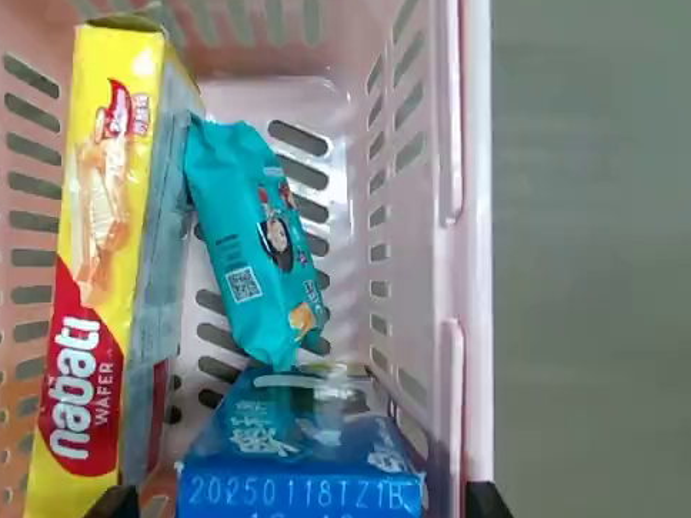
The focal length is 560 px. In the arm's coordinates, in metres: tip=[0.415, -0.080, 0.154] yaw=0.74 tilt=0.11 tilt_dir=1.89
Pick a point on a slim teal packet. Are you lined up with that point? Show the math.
Slim teal packet: at (257, 254)
Spot straight below the gripper: (307, 487)
Gap right in the picture ~ -0.023 m
Gap up in the picture ~ 0.071 m
Picture right, in the arm's axes = (cos(yaw), sin(yaw)) = (cos(0.74), sin(0.74)) = (0.738, 0.674)
Picture up, in the arm's axes = (-sin(yaw), cos(yaw)) = (-0.674, 0.738)
Move = gap right * picture right + gap up * picture up = -0.023 * (0.738, 0.674) + 0.071 * (-0.674, 0.738) = (-0.065, 0.037) m
Target = tip + move = (0.415, -0.080) + (-0.065, 0.037) = (0.350, -0.043) m
Length of the move = sqrt((-0.065)**2 + 0.037**2) = 0.075 m
Lined up (within 0.02 m)? 0.075 >= 0.02, so no
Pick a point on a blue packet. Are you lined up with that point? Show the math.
Blue packet: at (296, 513)
Spot straight below the gripper: (307, 487)
Gap right in the picture ~ -0.002 m
Gap up in the picture ~ 0.004 m
Picture right, in the arm's axes = (cos(yaw), sin(yaw)) = (cos(0.74), sin(0.74)) = (0.738, 0.674)
Picture up, in the arm's axes = (-sin(yaw), cos(yaw)) = (-0.674, 0.738)
Move = gap right * picture right + gap up * picture up = -0.002 * (0.738, 0.674) + 0.004 * (-0.674, 0.738) = (-0.004, 0.002) m
Target = tip + move = (0.415, -0.080) + (-0.004, 0.002) = (0.411, -0.078) m
Length of the move = sqrt((-0.004)**2 + 0.002**2) = 0.004 m
Lined up (within 0.02 m)? 0.004 < 0.02, so yes
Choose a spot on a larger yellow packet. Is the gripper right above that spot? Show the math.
Larger yellow packet: at (100, 264)
Spot straight below the gripper: (307, 487)
Gap right in the picture ~ -0.077 m
Gap up in the picture ~ 0.064 m
Picture right, in the arm's axes = (cos(yaw), sin(yaw)) = (cos(0.74), sin(0.74)) = (0.738, 0.674)
Picture up, in the arm's axes = (-sin(yaw), cos(yaw)) = (-0.674, 0.738)
Move = gap right * picture right + gap up * picture up = -0.077 * (0.738, 0.674) + 0.064 * (-0.674, 0.738) = (-0.100, -0.005) m
Target = tip + move = (0.415, -0.080) + (-0.100, -0.005) = (0.315, -0.085) m
Length of the move = sqrt((-0.100)**2 + (-0.005)**2) = 0.100 m
Lined up (within 0.02 m)? 0.100 >= 0.02, so no
